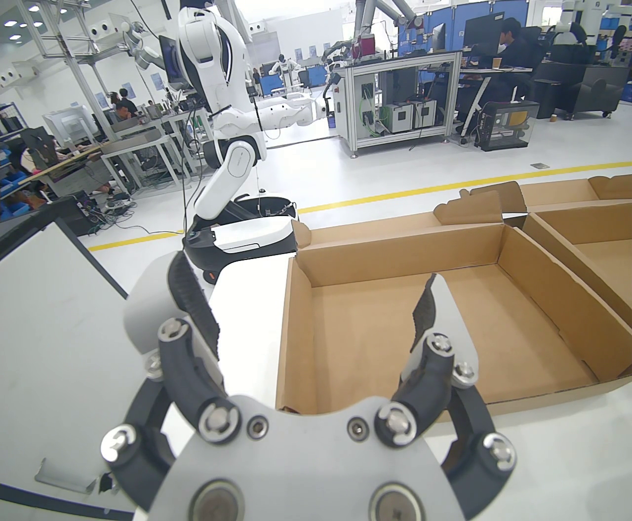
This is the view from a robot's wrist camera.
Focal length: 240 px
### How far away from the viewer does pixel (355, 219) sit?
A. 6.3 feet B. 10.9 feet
A

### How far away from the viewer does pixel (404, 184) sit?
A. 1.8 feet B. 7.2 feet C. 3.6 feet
B

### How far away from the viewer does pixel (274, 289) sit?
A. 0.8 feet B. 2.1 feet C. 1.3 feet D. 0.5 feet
C

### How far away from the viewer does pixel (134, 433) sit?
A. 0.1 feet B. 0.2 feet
B

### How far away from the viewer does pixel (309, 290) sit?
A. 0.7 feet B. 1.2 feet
B

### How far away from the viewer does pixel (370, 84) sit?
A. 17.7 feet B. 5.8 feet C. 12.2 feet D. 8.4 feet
D

